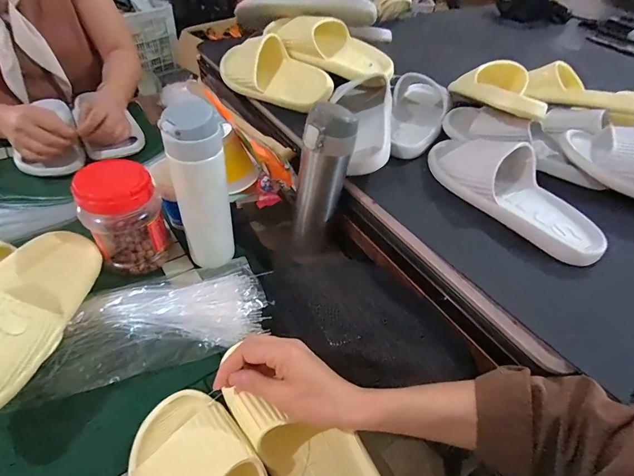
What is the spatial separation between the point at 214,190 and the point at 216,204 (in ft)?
0.073

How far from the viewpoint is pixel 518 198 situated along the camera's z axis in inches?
19.11

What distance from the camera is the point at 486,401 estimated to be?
0.335 metres

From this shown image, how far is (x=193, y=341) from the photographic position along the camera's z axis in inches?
16.67

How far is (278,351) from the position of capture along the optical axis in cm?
33.1

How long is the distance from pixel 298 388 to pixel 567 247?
357mm

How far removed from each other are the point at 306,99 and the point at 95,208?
0.379 meters

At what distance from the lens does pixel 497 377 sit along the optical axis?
1.100 feet

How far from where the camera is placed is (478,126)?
574mm

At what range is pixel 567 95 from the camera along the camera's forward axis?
2.142 feet

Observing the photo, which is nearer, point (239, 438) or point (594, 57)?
point (239, 438)

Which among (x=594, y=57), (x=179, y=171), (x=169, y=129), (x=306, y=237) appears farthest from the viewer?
(x=594, y=57)

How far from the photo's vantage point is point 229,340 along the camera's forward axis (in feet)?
1.401

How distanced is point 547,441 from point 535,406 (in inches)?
1.05

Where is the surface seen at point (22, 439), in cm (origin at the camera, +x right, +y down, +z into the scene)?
(-28.6, 19.6, 34.5)

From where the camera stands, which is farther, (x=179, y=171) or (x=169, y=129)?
(x=179, y=171)

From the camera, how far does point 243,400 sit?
0.350 meters

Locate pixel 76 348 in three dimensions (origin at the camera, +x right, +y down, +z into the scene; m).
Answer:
(-0.274, 0.125, 0.404)

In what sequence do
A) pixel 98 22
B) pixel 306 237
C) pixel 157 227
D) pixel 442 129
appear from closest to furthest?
pixel 157 227 < pixel 306 237 < pixel 442 129 < pixel 98 22

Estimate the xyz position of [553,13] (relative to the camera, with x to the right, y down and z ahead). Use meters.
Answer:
(0.843, -0.801, 1.266)

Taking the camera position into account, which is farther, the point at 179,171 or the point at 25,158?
the point at 25,158

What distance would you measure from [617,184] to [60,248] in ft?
2.486

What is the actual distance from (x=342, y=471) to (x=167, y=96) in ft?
2.870
